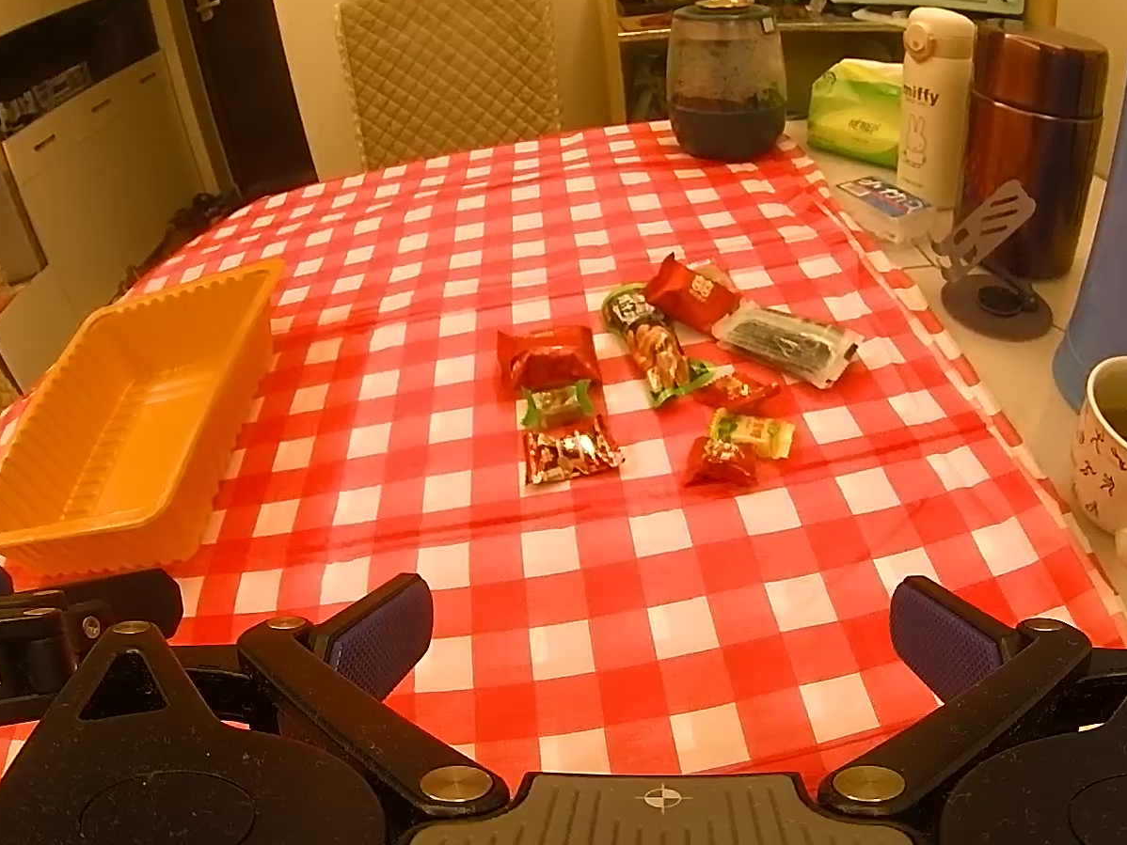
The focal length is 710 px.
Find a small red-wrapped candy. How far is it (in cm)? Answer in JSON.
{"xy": [687, 294], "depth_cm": 46.4}
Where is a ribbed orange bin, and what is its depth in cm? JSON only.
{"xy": [117, 456], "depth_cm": 42.2}
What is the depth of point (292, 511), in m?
0.375
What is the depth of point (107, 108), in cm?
196.8
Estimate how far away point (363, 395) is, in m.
0.453
